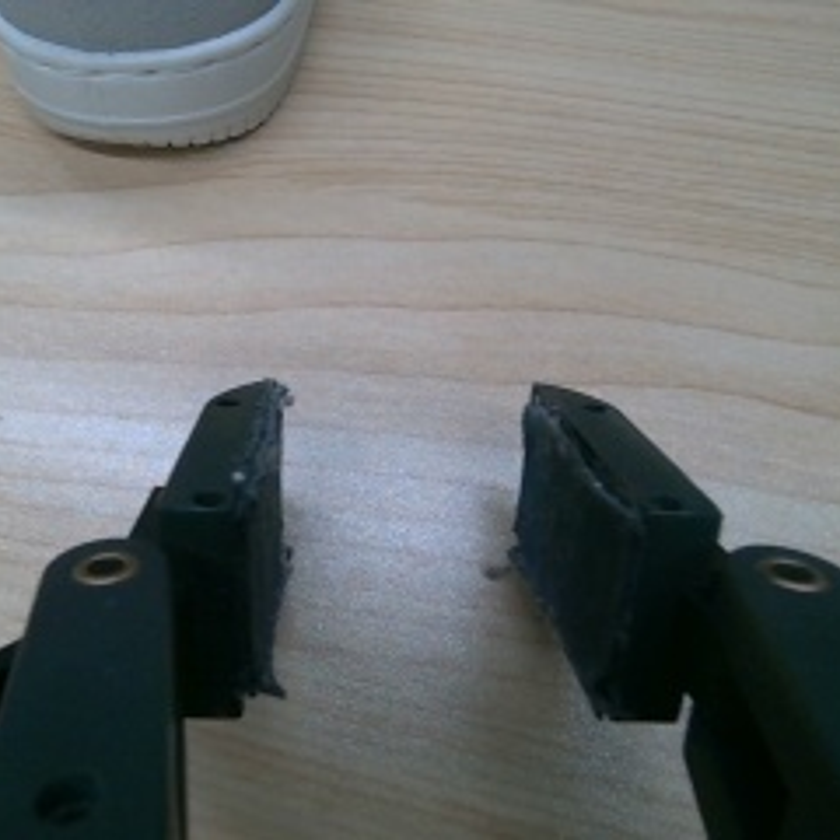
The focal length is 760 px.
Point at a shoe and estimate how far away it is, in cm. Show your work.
Pixel: (138, 71)
Endpoints: (12, 73), (292, 73)
Size in the image = 292 − 12 = 280 px
Real size ≈ 5.1 cm
Distance = focal length × real size ÷ size in the image = 760 × 5.1 ÷ 280 = 13.8 cm
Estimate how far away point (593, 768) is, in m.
0.096
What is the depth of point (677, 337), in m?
0.129
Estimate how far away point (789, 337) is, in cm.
12.9
